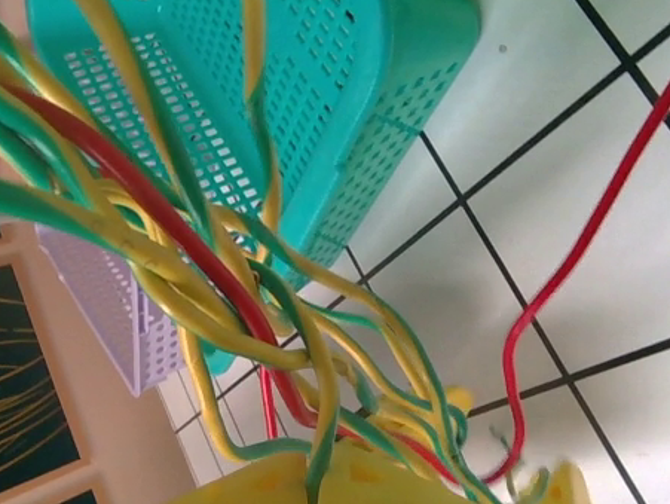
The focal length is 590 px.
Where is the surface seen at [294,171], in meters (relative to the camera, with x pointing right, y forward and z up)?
(-0.028, 0.403, 0.055)

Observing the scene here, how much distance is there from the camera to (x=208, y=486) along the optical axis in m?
0.076

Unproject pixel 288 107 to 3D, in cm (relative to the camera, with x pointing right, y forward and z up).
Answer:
(-3.1, 39.4, 9.6)

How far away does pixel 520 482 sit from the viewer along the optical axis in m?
0.319

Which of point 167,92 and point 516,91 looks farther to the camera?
point 167,92

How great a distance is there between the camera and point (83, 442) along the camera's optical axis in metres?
0.787

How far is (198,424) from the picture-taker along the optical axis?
69.3cm

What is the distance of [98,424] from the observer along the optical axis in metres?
0.805

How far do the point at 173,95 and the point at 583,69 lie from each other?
12.50 inches

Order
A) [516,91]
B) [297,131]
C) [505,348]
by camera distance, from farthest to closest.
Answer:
[297,131] > [505,348] > [516,91]

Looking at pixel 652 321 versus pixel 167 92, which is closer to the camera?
pixel 652 321

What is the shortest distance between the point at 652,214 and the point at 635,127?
34 mm

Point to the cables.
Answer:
(180, 257)

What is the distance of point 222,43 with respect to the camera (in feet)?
1.433

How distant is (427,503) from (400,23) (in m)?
0.171

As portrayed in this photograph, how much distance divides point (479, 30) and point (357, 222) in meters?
0.130

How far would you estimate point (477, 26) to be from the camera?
10.54 inches

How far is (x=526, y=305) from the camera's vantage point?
0.289 meters
